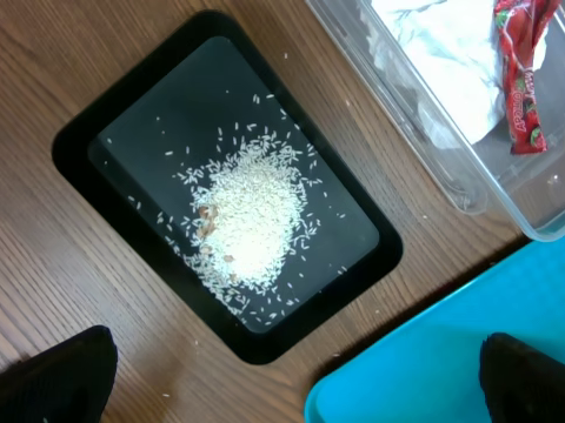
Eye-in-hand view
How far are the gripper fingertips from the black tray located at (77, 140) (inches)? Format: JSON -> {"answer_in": 13.0}
